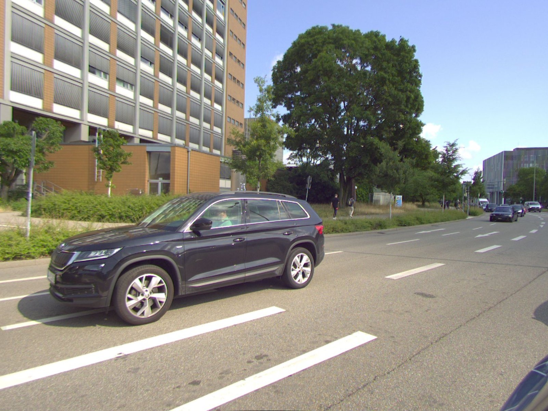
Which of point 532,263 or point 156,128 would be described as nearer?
point 532,263

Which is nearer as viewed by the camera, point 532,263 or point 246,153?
point 532,263

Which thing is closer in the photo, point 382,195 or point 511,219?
point 511,219

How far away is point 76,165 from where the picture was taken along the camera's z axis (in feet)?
89.3

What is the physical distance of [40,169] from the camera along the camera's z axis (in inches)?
907

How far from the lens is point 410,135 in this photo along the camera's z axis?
3150 cm

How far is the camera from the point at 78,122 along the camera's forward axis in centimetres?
3066

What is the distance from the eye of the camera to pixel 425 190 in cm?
6448

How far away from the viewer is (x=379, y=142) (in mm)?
28126

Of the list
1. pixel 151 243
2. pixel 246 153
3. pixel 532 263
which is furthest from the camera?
pixel 246 153

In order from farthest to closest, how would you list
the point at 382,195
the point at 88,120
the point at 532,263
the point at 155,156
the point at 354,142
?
the point at 382,195, the point at 88,120, the point at 354,142, the point at 155,156, the point at 532,263

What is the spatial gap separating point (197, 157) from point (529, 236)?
22356 millimetres

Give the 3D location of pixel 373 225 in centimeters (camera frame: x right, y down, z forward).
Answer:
(550, 109, 1899)

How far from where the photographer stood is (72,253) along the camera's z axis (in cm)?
405

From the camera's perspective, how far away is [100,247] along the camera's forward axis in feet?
13.3

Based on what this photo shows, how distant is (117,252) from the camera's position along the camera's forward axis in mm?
4063

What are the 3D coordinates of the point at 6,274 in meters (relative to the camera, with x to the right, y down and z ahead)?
(-5.44, 1.34, 6.86)

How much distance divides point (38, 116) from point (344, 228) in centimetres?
2677

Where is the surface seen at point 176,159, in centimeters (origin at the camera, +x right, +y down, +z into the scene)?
(-731, -331, 2539)

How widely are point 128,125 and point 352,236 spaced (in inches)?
1207

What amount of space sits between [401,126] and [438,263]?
25.1 meters

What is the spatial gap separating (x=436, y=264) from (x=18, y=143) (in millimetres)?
25364

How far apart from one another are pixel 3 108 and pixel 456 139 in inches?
1423
